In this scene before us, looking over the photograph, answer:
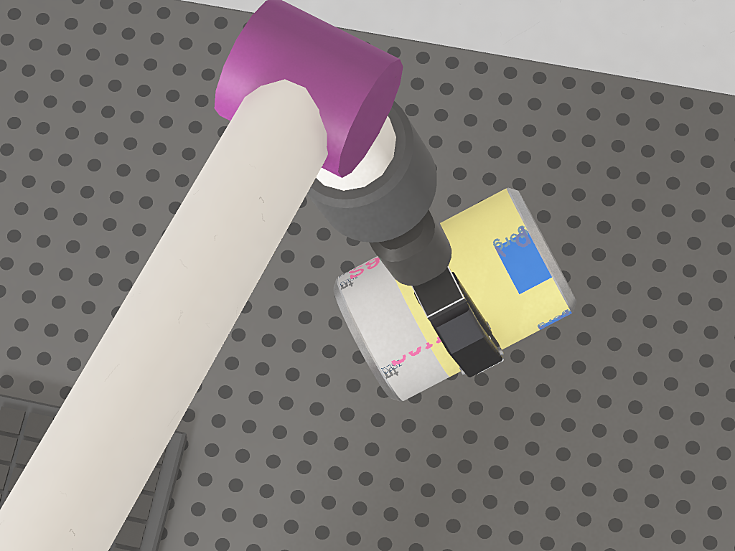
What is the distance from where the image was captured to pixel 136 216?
1771 millimetres

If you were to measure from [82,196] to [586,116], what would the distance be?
1.138ft

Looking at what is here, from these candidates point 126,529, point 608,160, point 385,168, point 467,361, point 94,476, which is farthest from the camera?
point 608,160

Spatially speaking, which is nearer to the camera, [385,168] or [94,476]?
[94,476]

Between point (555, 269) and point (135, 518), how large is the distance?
438 mm

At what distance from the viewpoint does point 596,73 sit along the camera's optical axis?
1808 mm

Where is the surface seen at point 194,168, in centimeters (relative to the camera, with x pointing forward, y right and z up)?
(178.4, -11.8, 7.3)

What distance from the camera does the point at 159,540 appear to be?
1680 millimetres

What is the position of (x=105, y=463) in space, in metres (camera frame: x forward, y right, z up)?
(0.973, -0.097, -0.070)

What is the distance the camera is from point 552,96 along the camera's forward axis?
1802 millimetres

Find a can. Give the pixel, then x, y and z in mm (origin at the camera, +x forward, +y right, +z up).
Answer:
(489, 275), at (1346, 63, 0)

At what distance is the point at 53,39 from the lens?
182.2 centimetres

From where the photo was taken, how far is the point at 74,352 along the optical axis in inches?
68.28

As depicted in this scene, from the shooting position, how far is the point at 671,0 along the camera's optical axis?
2645 mm

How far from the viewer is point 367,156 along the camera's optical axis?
3.761 ft

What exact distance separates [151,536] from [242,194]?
0.659 meters

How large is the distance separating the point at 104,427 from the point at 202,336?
6.0 cm

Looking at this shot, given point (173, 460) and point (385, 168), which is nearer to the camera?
point (385, 168)
